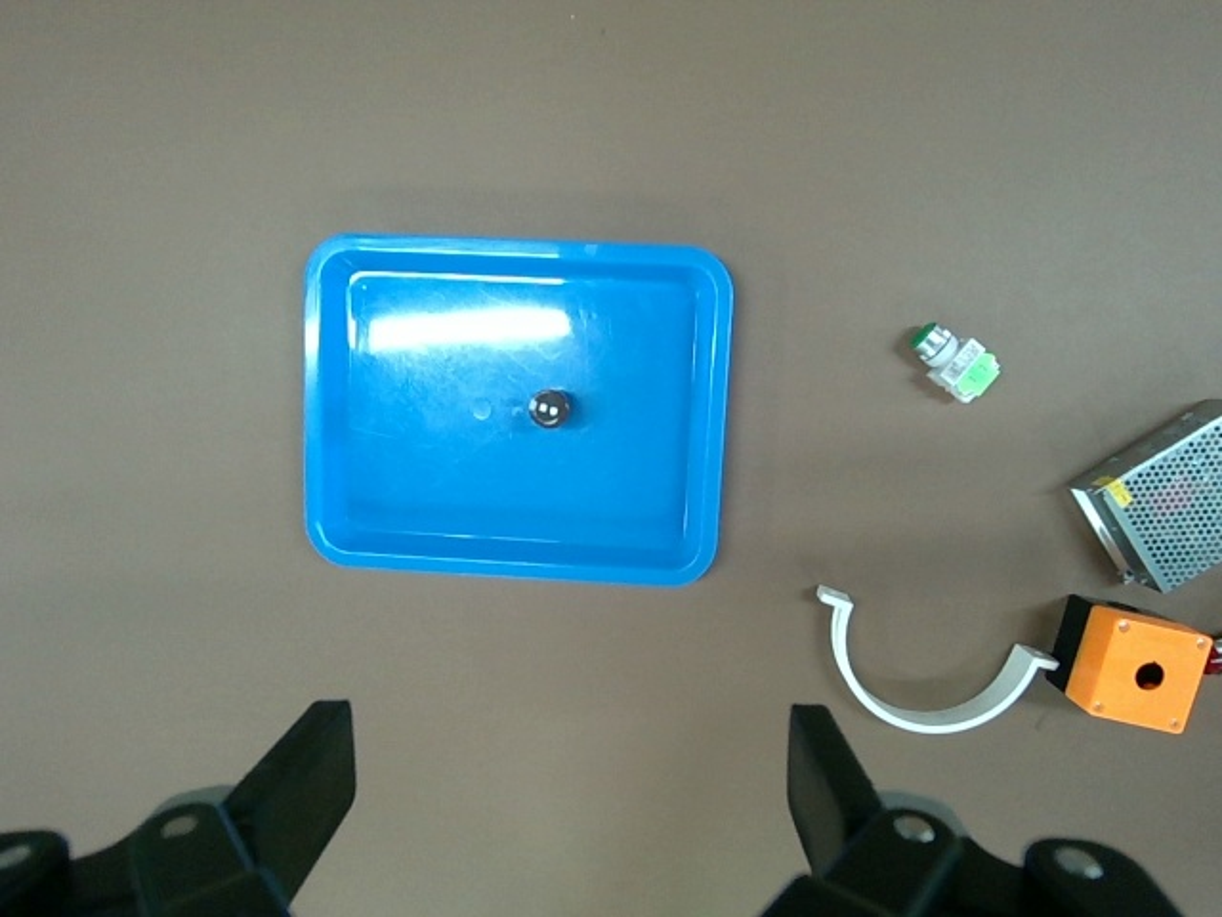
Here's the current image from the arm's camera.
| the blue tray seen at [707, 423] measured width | 13.2 inches |
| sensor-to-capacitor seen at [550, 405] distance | 22.2 inches |
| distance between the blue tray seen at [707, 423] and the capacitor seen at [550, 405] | 4.8 inches |
